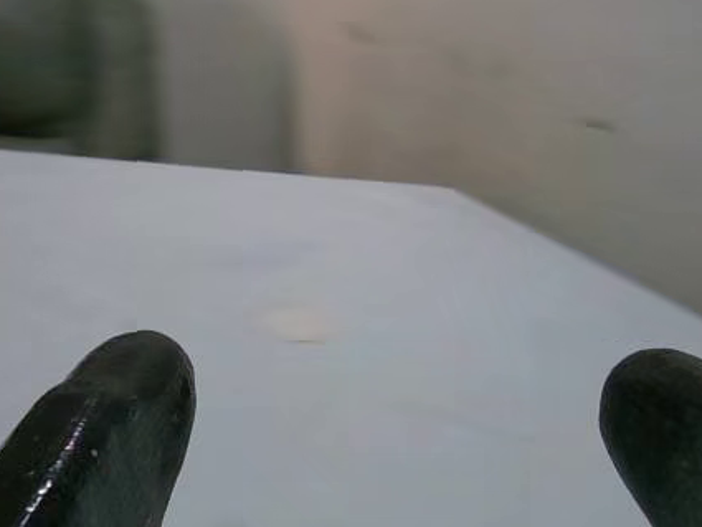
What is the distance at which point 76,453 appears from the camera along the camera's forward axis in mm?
65

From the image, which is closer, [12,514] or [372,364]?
[12,514]

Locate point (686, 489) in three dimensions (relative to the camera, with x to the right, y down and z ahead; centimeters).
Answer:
(4.1, 2.8, 8.0)

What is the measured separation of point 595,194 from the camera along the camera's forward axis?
0.921 meters

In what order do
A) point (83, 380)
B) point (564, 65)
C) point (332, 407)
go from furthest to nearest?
point (564, 65), point (332, 407), point (83, 380)

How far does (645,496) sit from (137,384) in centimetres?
6.9

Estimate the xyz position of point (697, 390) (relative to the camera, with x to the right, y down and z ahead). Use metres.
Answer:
(0.043, 0.016, 0.081)

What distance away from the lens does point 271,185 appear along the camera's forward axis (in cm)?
87.9

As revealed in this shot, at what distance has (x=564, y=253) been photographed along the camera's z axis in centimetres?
79.6

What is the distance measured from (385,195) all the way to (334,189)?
69 mm

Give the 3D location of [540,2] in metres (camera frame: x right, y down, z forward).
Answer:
(0.277, -0.379, 1.005)

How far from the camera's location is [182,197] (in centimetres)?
82.6

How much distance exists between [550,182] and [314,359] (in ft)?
2.243

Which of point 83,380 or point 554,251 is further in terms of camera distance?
point 554,251

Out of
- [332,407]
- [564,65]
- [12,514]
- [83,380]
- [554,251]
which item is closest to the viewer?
[12,514]

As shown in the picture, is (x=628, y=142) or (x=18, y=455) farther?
(x=628, y=142)

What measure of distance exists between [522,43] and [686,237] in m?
0.390

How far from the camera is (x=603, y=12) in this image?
92.1 cm

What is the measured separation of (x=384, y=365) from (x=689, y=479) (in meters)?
0.330

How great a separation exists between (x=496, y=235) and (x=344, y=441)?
531 millimetres

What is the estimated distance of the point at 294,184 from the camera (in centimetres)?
88.7

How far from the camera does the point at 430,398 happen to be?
0.382 meters

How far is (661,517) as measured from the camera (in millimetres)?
85
